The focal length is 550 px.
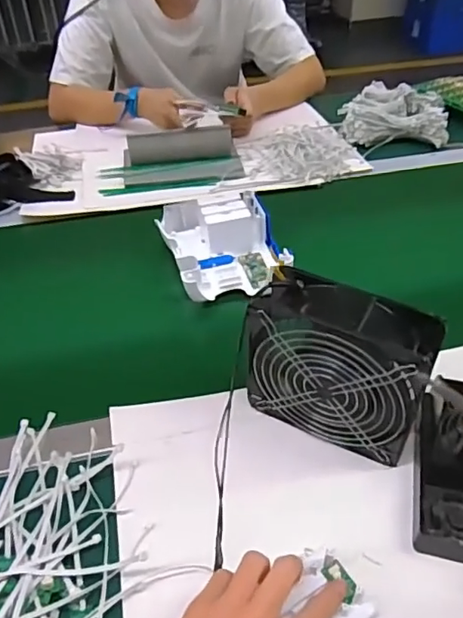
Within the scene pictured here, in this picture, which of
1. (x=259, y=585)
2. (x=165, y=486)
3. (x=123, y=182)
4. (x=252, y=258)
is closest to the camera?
(x=259, y=585)

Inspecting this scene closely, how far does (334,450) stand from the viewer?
1.674 ft

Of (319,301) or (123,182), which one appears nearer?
(319,301)

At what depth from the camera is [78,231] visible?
901 mm

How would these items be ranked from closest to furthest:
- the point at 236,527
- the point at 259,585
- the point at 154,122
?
the point at 259,585
the point at 236,527
the point at 154,122

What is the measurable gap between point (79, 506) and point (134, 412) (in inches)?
3.90

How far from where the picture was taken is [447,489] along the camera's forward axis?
1.556 ft

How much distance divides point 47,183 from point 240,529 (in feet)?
2.183

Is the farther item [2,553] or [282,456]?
[282,456]

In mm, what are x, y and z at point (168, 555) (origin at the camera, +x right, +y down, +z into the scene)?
(-50, 196, 433)

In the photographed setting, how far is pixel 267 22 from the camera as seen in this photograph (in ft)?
3.702

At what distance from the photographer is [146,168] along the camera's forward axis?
0.899 metres

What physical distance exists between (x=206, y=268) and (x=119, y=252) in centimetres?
28.4

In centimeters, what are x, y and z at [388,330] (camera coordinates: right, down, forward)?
(12.7, 1.7, 44.1)

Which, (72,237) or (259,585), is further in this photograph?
(72,237)

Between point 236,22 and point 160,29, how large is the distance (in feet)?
0.520

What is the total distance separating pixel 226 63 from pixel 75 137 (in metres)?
0.399

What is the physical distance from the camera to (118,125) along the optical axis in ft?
3.415

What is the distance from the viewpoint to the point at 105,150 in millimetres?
986

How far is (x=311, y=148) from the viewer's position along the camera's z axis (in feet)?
3.045

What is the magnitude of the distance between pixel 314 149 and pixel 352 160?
6.7 cm

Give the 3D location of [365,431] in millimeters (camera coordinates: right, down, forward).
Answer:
(116, 106, 470)

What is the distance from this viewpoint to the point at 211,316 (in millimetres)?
689
